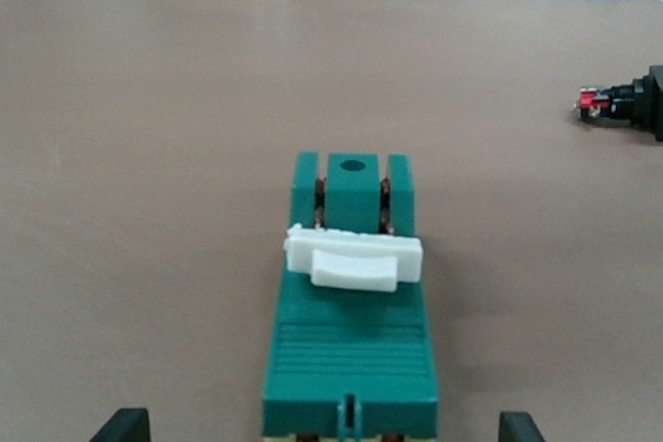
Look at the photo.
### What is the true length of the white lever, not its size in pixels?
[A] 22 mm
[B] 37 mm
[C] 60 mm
[B]

